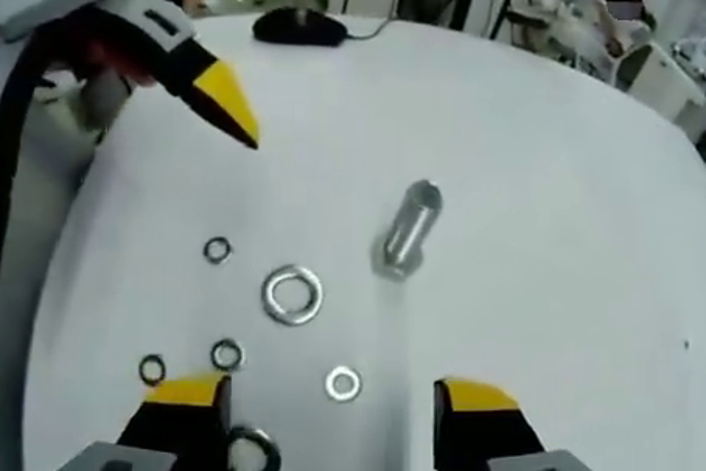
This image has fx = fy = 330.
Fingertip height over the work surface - 4.2 cm
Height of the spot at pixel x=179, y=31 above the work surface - 11.3 cm
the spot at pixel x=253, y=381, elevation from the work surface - 0.0 cm
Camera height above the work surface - 18.1 cm
